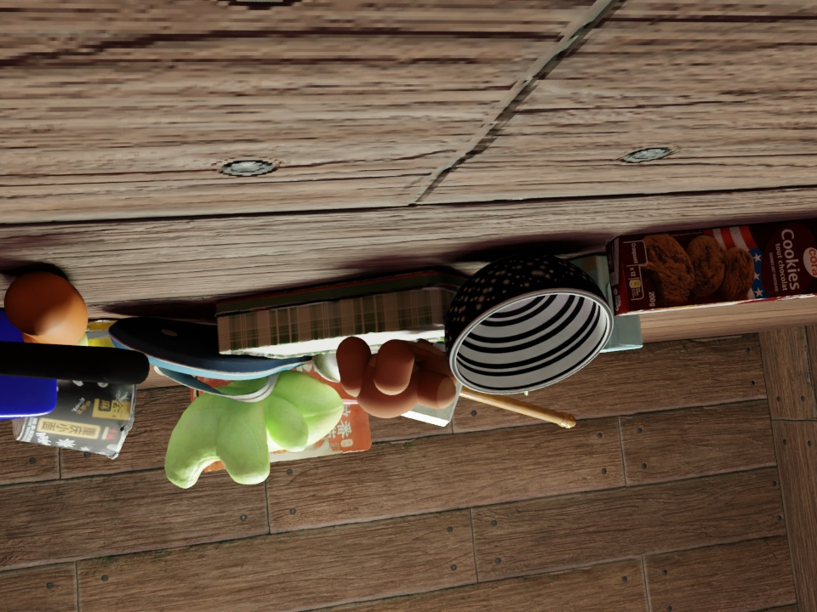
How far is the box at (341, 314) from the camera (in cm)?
65.9
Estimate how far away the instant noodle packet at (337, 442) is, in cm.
98.5
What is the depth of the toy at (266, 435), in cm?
83.3
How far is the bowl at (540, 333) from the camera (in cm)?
57.4
